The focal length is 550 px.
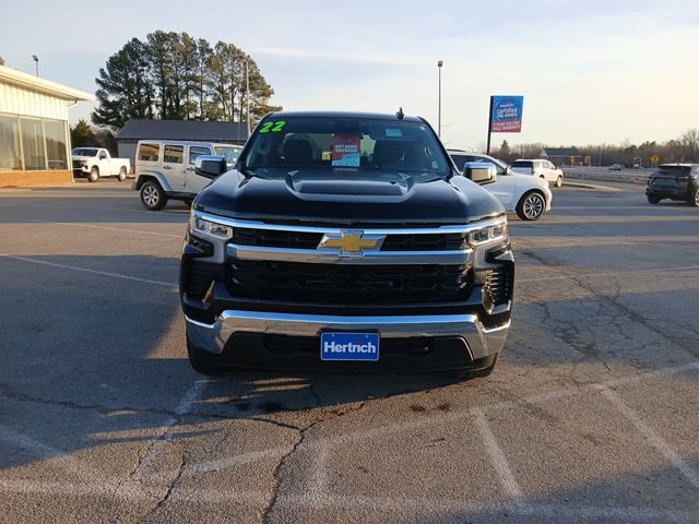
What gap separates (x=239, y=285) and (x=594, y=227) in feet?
41.3

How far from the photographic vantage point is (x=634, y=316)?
5.83 meters

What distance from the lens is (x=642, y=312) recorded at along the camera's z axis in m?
5.96

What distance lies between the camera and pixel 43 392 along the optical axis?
3.69 meters

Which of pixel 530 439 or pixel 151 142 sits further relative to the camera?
pixel 151 142

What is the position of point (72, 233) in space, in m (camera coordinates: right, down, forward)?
(-5.46, -0.57, 10.85)

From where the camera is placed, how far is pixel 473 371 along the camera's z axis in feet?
11.9

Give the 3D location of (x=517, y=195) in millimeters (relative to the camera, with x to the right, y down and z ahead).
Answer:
(4500, -1774, 14781)

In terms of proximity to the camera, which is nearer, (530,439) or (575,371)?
(530,439)

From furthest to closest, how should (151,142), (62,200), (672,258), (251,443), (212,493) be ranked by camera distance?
(62,200)
(151,142)
(672,258)
(251,443)
(212,493)

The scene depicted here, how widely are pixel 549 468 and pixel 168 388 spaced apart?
97.0 inches

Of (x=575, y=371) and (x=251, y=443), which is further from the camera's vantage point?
(x=575, y=371)

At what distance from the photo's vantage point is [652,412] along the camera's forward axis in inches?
141

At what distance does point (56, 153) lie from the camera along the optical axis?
92.1 ft

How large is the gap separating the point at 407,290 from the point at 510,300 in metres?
0.72

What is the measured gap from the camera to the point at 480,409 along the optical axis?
3.55 meters

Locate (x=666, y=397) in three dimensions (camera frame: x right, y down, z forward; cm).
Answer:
(219, 94, 379)

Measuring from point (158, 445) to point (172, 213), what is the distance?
42.3ft

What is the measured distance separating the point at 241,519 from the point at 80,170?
33.3 metres

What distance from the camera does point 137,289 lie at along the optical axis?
6395 millimetres

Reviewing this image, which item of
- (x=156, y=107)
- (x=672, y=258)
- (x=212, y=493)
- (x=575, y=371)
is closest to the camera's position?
(x=212, y=493)

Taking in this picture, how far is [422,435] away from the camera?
3.21 m

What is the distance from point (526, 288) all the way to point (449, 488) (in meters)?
4.66
